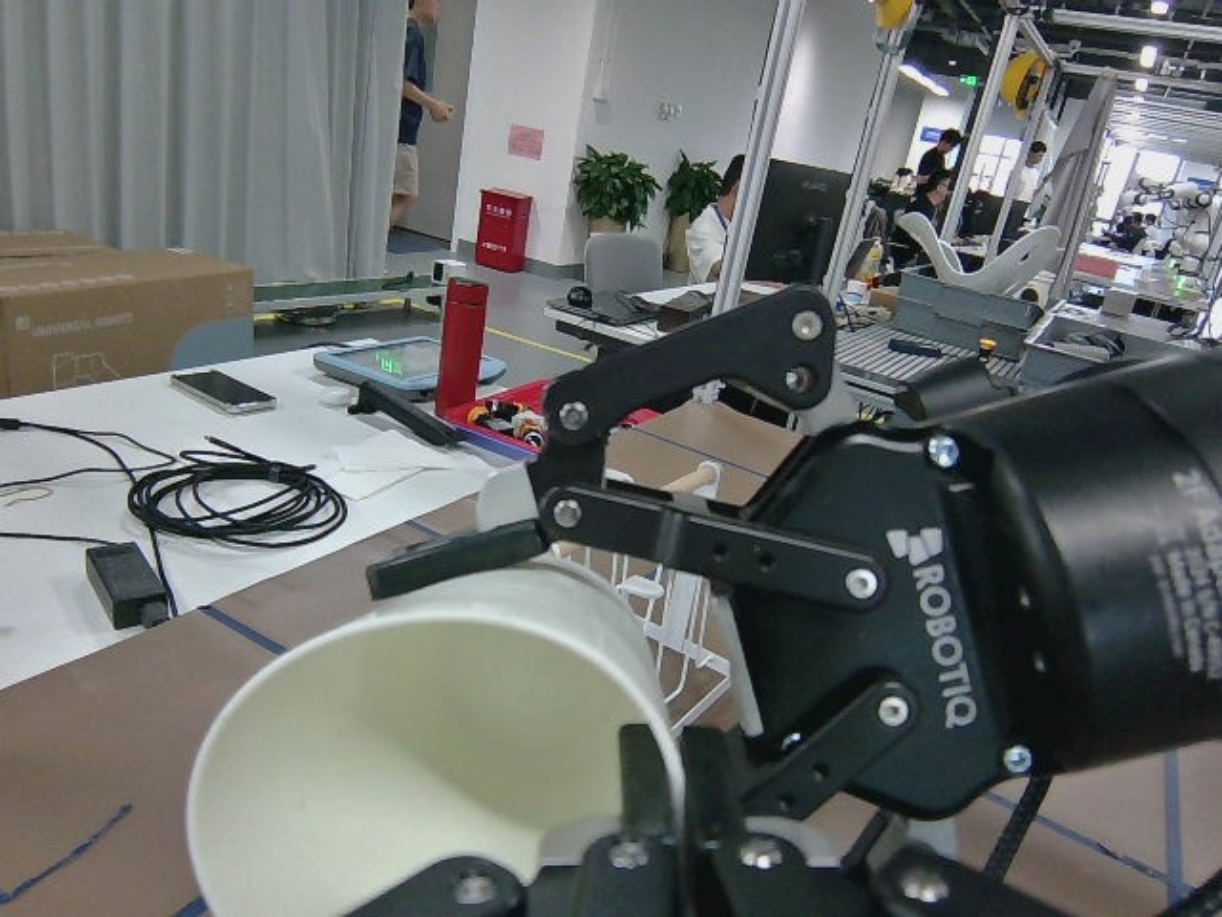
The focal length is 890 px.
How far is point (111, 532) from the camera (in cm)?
93.5
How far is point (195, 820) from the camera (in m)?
0.155
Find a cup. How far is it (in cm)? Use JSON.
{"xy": [443, 726], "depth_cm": 20.6}
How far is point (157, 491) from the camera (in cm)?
100.8
